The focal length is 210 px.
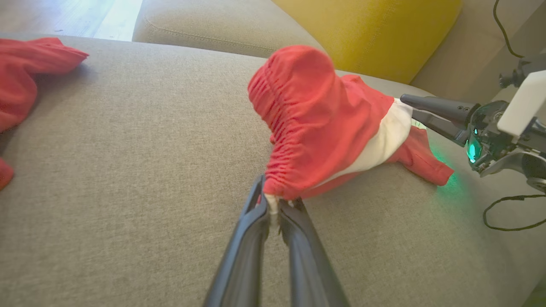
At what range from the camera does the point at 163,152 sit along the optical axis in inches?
6.54

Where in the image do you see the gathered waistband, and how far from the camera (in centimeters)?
(311, 124), 9.3 centimeters

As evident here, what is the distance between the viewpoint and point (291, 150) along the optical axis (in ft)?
0.29

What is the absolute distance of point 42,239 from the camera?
0.355ft

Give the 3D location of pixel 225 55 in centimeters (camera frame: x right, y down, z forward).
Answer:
(-7.9, -17.5, 33.9)

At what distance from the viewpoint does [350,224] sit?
178 mm

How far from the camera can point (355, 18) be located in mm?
630

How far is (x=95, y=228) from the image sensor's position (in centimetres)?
12.0

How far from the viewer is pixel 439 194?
0.24 metres

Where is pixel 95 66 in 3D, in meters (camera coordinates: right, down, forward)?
(-0.193, -0.104, 0.218)

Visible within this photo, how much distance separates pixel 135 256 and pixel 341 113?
141mm

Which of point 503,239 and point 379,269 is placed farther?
point 503,239

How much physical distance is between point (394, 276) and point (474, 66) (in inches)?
30.64

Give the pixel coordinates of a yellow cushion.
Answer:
(375, 30)

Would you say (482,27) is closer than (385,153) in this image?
No

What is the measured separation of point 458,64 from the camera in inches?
25.14

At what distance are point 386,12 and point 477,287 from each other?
66.2cm

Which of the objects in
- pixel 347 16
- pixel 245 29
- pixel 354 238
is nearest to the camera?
pixel 354 238

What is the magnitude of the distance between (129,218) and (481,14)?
3.139ft
